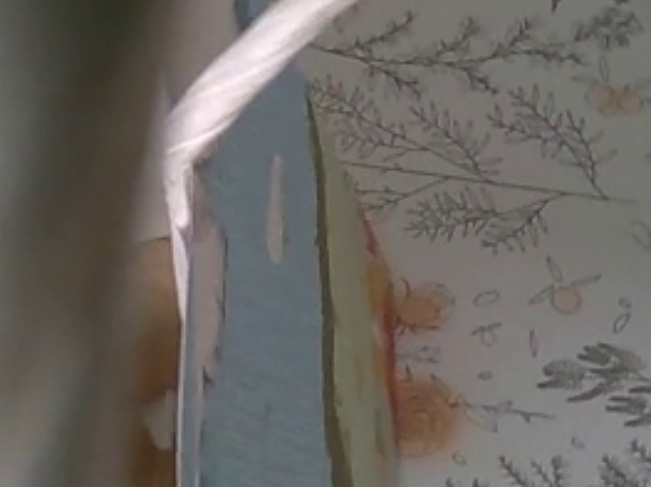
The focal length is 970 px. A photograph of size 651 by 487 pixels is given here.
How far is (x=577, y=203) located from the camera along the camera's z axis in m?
0.36

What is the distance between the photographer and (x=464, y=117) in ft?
1.23

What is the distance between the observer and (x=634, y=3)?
37.9 centimetres

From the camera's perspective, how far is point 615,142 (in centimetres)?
36.2

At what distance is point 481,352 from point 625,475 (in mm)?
60

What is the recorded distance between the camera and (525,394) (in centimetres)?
33.6

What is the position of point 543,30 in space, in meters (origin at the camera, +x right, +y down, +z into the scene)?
(0.080, -0.079, 0.382)

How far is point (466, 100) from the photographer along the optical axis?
37.7 centimetres

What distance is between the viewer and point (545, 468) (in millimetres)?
327

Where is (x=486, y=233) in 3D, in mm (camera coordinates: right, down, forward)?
(56, -3, 358)

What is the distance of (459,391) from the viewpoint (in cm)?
33.9

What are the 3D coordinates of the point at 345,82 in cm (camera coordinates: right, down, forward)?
(0.7, -6.3, 38.8)

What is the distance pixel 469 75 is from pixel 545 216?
63mm

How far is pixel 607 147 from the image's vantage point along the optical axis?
362mm

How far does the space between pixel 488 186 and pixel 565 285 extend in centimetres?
4.5
